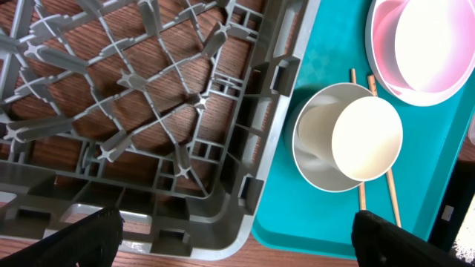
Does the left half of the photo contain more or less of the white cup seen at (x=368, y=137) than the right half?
less
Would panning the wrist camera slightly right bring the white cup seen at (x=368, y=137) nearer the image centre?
yes
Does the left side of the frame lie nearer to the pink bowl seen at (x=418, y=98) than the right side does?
no
